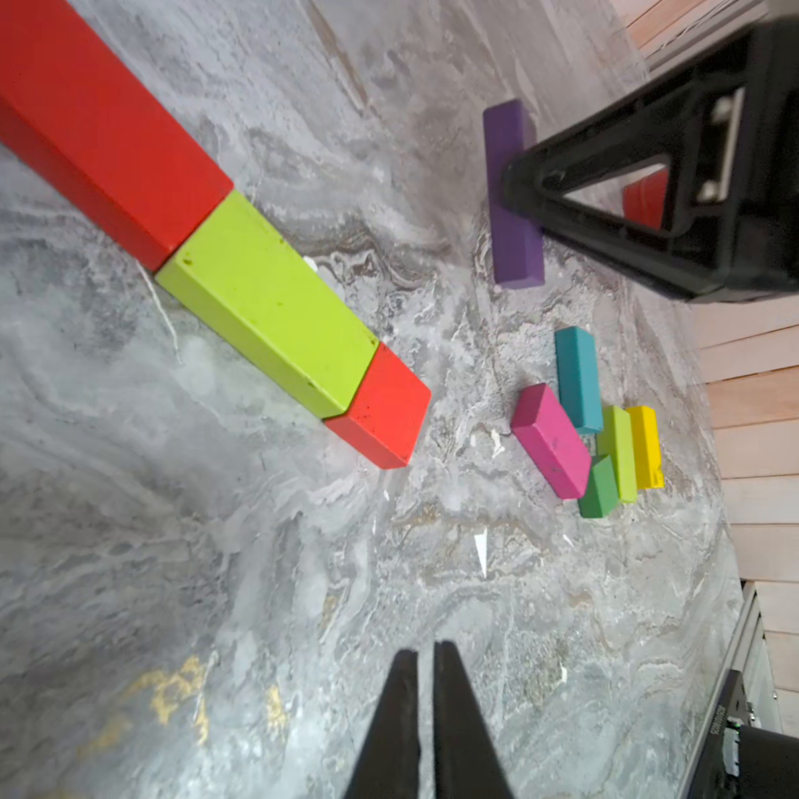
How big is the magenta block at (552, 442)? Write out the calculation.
Real size ~ 6.3 cm
Edges: (521, 393), (584, 492)
Size in the image = sqrt((584 - 521)**2 + (492 - 393)**2) = 117 px
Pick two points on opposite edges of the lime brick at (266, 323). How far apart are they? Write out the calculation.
Real size ~ 3.1 cm
Edges: (240, 352), (315, 272)
Size in the image = sqrt((315 - 240)**2 + (352 - 272)**2) = 110 px
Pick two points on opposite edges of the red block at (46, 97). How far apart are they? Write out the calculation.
Real size ~ 3.1 cm
Edges: (6, 144), (99, 37)
Size in the image = sqrt((99 - 6)**2 + (144 - 37)**2) = 142 px
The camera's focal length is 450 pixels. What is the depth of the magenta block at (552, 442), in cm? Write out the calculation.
Distance from the camera = focal length * real size / size in the image = 450 * 6.3 / 117 = 24.2 cm
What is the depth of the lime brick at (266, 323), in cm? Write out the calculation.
Distance from the camera = focal length * real size / size in the image = 450 * 3.1 / 110 = 12.7 cm
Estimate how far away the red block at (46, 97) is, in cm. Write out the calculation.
Distance from the camera = focal length * real size / size in the image = 450 * 3.1 / 142 = 9.8 cm
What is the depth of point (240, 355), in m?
0.131
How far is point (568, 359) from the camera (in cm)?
27.3
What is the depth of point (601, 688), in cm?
26.2
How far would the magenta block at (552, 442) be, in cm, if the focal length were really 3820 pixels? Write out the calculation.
Distance from the camera = focal length * real size / size in the image = 3820 * 6.3 / 117 = 205.7 cm
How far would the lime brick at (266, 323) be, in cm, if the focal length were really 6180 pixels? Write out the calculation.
Distance from the camera = focal length * real size / size in the image = 6180 * 3.1 / 110 = 174.2 cm
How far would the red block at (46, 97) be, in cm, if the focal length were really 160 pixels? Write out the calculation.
Distance from the camera = focal length * real size / size in the image = 160 * 3.1 / 142 = 3.5 cm
